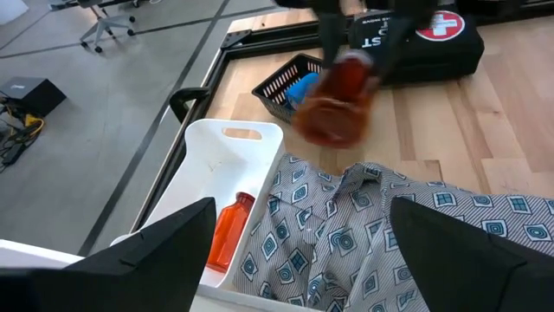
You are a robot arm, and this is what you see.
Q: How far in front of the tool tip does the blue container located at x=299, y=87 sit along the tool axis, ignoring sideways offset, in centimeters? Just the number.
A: 32.6
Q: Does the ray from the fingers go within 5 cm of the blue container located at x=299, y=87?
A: yes
